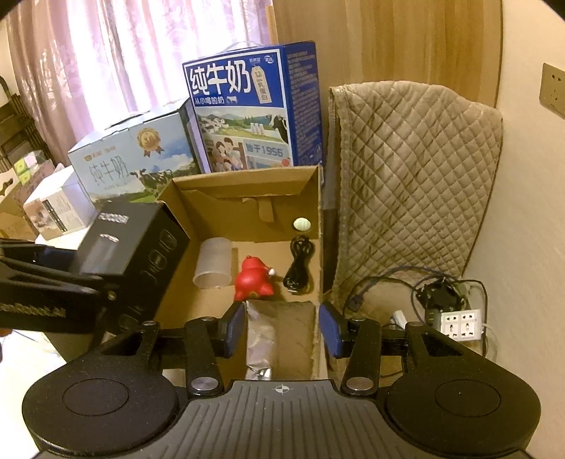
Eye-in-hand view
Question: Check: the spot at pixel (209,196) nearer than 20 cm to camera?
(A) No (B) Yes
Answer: A

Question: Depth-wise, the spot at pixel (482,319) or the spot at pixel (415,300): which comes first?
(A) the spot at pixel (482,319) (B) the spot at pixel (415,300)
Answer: A

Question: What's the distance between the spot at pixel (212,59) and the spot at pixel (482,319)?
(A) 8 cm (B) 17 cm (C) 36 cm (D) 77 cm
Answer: D

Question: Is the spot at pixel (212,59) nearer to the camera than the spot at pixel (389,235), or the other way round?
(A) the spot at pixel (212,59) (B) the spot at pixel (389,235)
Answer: A

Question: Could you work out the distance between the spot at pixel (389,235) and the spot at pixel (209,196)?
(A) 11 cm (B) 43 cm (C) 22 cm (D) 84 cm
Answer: B

